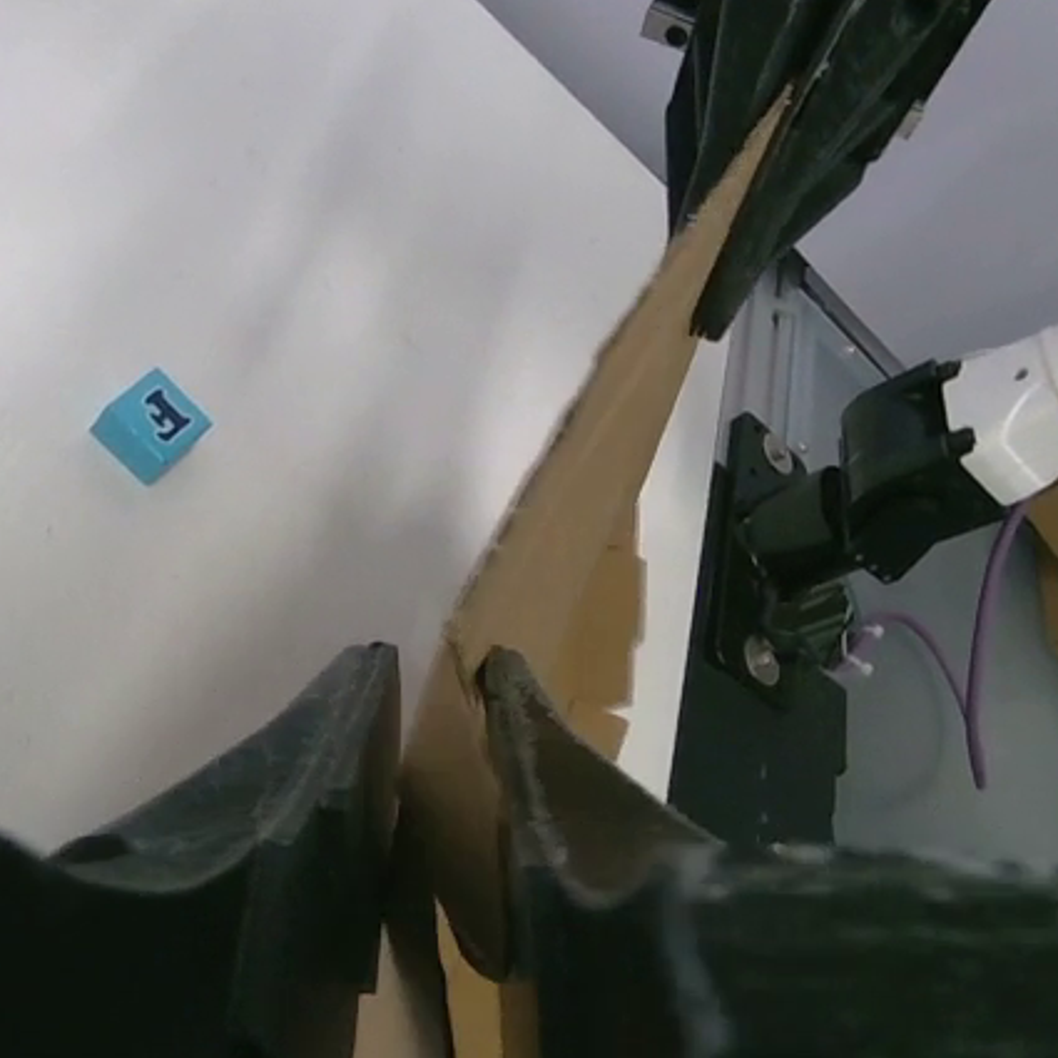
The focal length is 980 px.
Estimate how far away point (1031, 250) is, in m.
0.70
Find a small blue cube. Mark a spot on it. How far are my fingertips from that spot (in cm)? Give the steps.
Where the fingertips would meet: at (438, 661), depth ≈ 15.0 cm
Small blue cube: at (150, 424), depth ≈ 34.8 cm
Ahead = object depth - fingertip depth = 34.8 - 15.0 = 19.8 cm
Right of the fingertips ≈ -10.9 cm
Down from the fingertips ≈ -6.3 cm
Straight-line distance = √(ahead² + right² + down²) = √(19.8² + (-10.9)² + (-6.3)²) = 23.5 cm
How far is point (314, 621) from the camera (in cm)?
38.5
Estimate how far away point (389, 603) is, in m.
0.41
